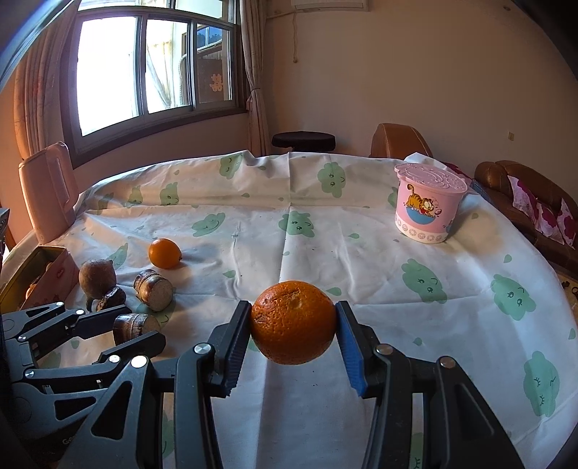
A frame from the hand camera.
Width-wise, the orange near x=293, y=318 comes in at 41 mm.
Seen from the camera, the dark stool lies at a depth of 1778 mm.
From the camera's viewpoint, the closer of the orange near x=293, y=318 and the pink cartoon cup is the orange.
